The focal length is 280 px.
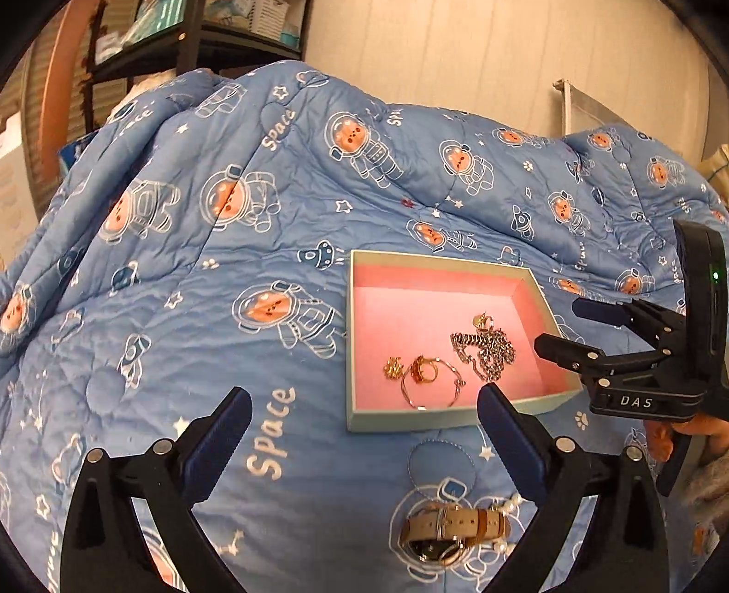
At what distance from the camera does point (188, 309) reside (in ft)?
0.797

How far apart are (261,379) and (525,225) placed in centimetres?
47.0

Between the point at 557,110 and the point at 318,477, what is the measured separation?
60.27 inches

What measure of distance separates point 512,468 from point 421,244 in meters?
0.357

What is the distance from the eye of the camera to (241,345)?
226 millimetres

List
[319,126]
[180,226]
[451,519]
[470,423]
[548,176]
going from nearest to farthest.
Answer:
[451,519] → [470,423] → [180,226] → [319,126] → [548,176]

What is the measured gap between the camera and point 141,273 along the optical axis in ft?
0.858

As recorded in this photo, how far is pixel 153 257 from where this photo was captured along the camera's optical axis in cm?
26.6

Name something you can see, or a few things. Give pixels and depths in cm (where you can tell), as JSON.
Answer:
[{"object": "quilt", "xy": [273, 203], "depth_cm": 34.1}, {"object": "silver chain", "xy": [485, 350]}, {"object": "small gold earring", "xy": [481, 320], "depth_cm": 28.0}, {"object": "tan strap", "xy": [453, 530], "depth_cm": 10.1}, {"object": "pink-lined box", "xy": [437, 259], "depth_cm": 26.6}]

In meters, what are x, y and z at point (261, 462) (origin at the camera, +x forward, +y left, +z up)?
(0.156, 0.069, -0.110)

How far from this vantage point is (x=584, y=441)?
7.24 inches

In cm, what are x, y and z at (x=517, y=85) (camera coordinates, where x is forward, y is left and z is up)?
(85.5, -67.7, 94.7)

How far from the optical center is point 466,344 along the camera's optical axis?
0.259m

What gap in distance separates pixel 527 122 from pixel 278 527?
1.489 metres

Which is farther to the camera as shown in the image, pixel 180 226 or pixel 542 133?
pixel 542 133

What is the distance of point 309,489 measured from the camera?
0.149 meters

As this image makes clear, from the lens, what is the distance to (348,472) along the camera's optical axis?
163mm

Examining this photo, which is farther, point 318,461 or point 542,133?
point 542,133
